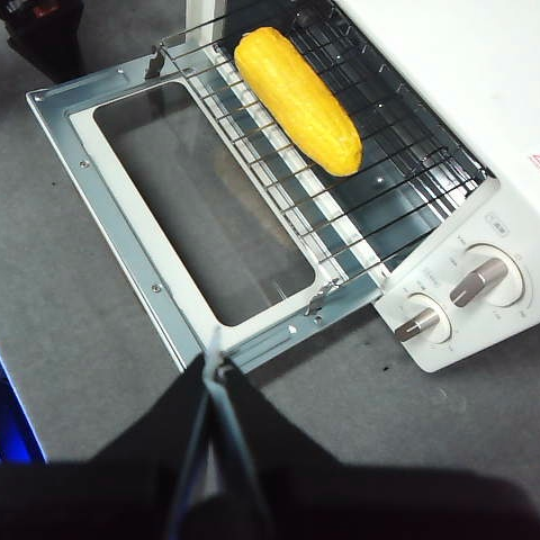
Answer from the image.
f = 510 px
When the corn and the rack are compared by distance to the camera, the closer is the corn.
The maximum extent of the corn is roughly 0.129 m.
